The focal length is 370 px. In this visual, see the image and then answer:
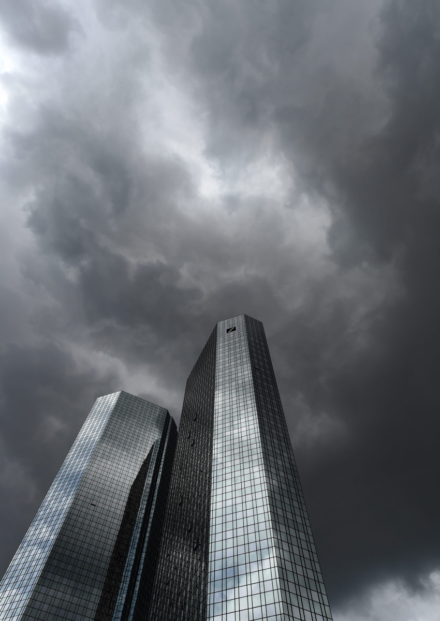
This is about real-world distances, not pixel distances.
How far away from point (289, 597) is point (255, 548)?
1060 centimetres

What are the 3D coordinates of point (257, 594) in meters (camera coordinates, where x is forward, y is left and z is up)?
(68.25, -6.78, -52.00)

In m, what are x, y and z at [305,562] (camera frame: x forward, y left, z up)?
(74.88, -17.21, -50.71)

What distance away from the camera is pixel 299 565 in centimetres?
7356

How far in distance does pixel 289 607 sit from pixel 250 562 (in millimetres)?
10696

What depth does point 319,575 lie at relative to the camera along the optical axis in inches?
2936

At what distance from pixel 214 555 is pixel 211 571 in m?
3.12

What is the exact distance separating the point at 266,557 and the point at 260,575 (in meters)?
3.15

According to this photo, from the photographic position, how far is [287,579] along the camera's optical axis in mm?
69375

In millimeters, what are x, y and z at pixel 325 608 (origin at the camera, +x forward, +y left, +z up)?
(69062, -19524, -55309)

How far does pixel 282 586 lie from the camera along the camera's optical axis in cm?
6781

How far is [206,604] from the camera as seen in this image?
73.6 metres

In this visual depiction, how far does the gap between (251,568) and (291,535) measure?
36.0 ft

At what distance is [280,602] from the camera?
2574 inches

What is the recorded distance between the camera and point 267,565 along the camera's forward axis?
7144cm

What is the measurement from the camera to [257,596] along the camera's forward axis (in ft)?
223

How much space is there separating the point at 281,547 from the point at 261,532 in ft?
16.1

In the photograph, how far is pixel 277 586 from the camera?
222 ft
